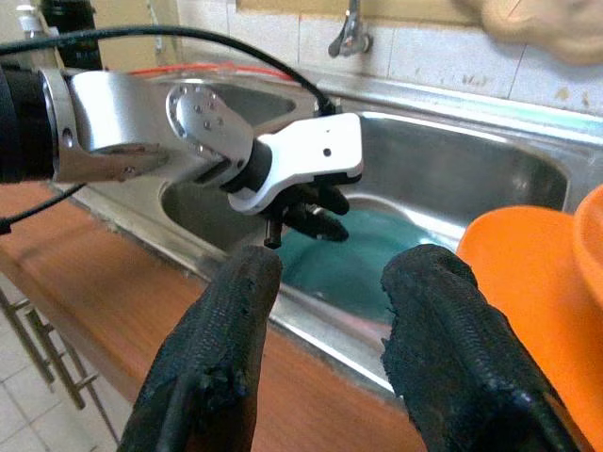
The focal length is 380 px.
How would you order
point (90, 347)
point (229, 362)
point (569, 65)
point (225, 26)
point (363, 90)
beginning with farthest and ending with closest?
1. point (225, 26)
2. point (363, 90)
3. point (569, 65)
4. point (90, 347)
5. point (229, 362)

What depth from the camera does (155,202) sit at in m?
0.351

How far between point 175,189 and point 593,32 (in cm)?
49.5

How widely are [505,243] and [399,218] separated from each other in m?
0.215

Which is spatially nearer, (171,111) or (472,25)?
(171,111)

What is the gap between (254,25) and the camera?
76.1 centimetres

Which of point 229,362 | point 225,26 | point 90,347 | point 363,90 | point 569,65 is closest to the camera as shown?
point 229,362

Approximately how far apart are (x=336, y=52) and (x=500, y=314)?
56.4 centimetres

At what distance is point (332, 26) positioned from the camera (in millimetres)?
649

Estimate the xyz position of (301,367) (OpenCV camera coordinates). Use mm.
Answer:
(1, 77, 199)

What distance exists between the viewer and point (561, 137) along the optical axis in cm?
46.2

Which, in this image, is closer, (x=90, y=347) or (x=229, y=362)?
(x=229, y=362)

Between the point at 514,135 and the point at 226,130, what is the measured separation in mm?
387

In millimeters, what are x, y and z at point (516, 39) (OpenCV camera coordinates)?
(276, -233, 479)

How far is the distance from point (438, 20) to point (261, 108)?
1.034 ft

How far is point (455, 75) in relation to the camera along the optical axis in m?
0.553

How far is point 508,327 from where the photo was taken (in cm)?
6.7

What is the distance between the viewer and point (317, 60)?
0.690 meters

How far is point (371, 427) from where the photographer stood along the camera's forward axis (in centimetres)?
17.3

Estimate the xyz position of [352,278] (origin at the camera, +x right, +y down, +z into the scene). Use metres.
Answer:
(0.059, 0.063, 0.425)

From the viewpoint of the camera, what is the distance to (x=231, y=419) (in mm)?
61

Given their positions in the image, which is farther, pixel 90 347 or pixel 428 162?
pixel 428 162

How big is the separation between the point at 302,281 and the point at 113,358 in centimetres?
24.1
